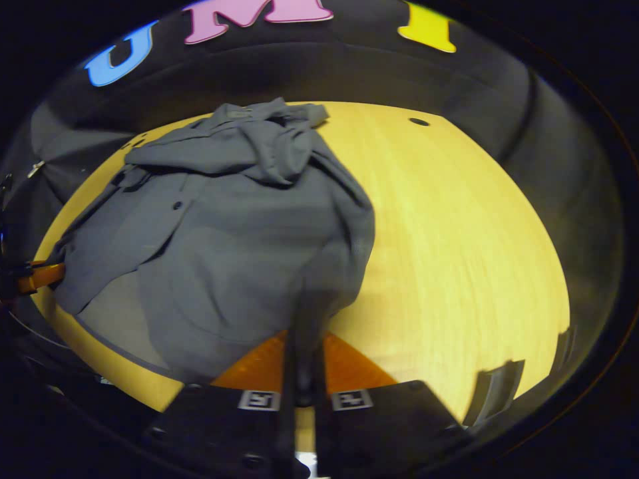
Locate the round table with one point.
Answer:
[460, 253]

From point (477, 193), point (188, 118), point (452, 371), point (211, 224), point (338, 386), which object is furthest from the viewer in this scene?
point (188, 118)

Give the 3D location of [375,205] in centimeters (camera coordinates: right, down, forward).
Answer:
(6.3, -4.2, 22.8)

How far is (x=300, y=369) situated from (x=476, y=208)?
297 millimetres

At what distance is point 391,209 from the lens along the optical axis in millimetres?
226

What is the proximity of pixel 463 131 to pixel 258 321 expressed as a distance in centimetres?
79.3

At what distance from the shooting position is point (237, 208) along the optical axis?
0.20 m

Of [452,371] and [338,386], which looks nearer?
[338,386]

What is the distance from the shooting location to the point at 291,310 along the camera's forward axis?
0.482 ft

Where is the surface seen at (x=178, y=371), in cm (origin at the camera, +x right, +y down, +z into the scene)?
(-10.6, 11.6, 10.7)

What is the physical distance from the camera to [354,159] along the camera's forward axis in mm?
295

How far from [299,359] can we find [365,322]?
0.220 feet

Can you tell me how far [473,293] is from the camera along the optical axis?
15.7cm

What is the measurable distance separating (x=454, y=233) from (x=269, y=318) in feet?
0.69

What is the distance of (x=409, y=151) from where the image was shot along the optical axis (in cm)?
32.3

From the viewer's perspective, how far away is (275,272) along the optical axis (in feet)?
0.54

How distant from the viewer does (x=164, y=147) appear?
224 millimetres

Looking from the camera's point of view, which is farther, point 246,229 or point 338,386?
point 246,229
